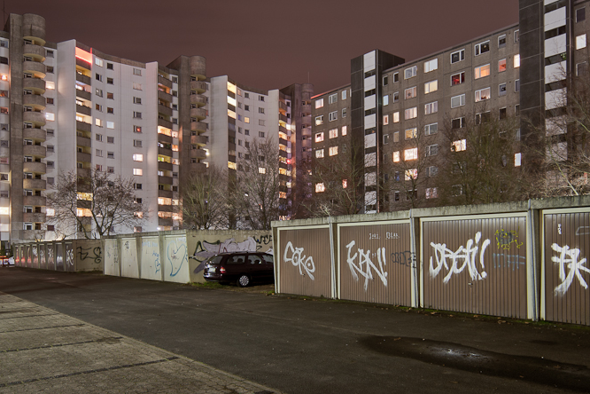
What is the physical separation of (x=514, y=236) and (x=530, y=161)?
28.3 metres

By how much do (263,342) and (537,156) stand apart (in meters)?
33.0

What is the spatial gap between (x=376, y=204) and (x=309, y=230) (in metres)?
37.4

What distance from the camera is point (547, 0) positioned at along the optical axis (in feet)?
147

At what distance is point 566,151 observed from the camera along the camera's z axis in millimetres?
28709

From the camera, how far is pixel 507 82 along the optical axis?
50.4 meters

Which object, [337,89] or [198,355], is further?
[337,89]

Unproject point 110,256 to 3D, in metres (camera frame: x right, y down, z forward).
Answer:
(-12.20, 3.86, 33.33)

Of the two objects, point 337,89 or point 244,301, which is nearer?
point 244,301

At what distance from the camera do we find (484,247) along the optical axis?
11.4 m

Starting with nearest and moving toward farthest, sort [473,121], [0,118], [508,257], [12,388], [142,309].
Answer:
[12,388] < [508,257] < [142,309] < [473,121] < [0,118]

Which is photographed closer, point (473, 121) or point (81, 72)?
point (473, 121)

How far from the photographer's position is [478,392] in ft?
18.8

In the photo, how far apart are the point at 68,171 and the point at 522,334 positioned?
76.1 metres

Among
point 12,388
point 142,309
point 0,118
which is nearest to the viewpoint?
point 12,388

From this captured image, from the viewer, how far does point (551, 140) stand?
25.7 metres

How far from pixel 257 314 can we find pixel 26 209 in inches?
2809

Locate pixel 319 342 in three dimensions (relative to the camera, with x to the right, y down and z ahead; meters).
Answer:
(0.45, 2.63, 8.96)

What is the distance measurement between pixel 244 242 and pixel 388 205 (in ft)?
121

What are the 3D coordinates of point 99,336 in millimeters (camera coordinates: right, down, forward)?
(-3907, 2788, 10198)

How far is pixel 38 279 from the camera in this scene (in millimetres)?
31828

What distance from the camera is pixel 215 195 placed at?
200 feet

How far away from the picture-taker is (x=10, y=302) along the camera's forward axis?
17544 millimetres
